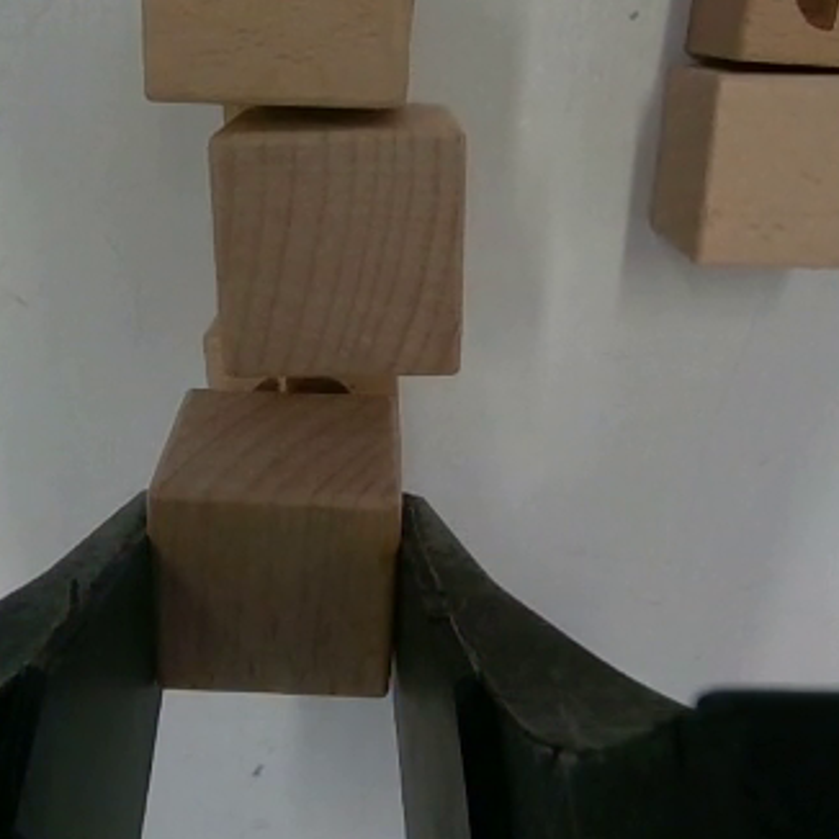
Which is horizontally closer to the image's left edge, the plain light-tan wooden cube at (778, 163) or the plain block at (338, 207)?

the plain block

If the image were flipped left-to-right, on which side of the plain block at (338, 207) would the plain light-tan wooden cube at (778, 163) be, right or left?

left

